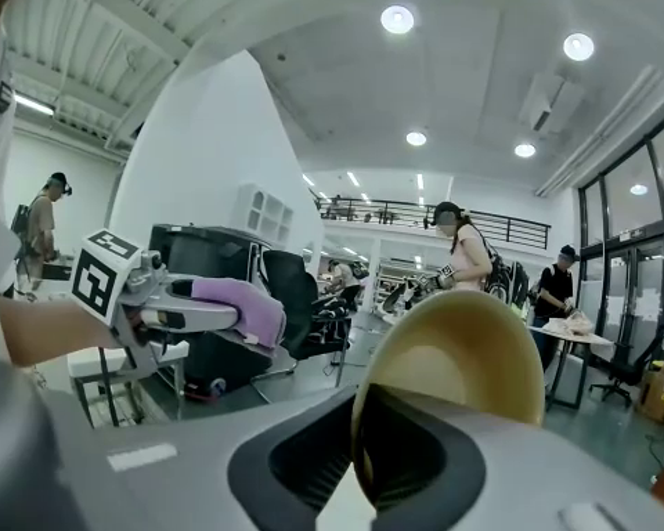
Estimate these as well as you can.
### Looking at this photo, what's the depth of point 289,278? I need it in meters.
1.203 meters

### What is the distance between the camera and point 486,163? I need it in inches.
192.3 inches

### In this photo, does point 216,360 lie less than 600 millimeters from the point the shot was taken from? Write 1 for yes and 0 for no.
0

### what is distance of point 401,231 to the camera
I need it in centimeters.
580.5 centimeters

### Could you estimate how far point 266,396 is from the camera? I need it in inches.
50.0 inches

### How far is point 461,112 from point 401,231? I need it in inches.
140.2 inches

